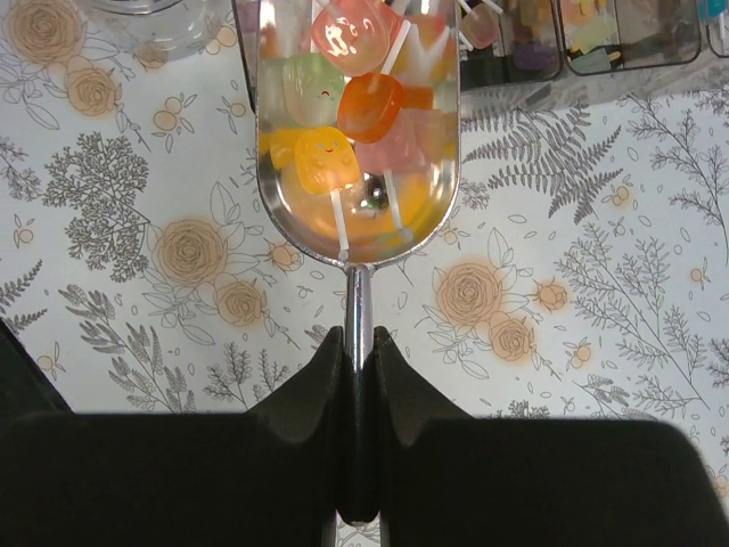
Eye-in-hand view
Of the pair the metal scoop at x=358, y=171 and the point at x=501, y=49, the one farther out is the point at x=501, y=49.
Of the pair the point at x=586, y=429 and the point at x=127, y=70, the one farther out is the point at x=127, y=70.
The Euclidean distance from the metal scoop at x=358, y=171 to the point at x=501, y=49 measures 8.3 inches.
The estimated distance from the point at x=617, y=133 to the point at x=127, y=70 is 12.1 inches.
